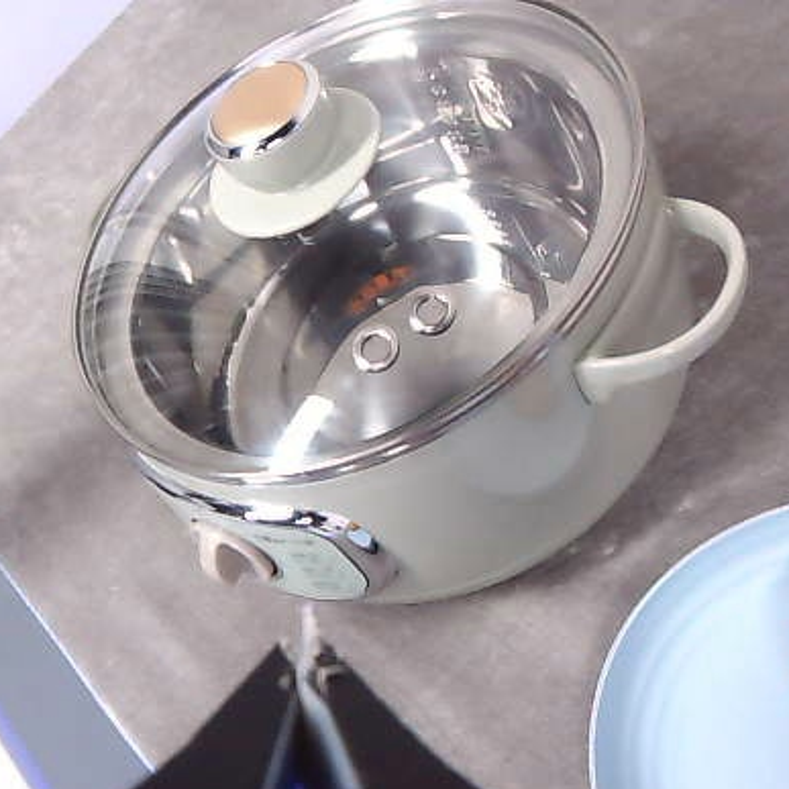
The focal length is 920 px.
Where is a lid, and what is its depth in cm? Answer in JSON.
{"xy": [376, 219], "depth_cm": 46.6}
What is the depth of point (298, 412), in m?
0.470
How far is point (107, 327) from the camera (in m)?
0.401
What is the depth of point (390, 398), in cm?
45.1
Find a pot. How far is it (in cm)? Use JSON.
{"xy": [390, 331], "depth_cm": 47.6}
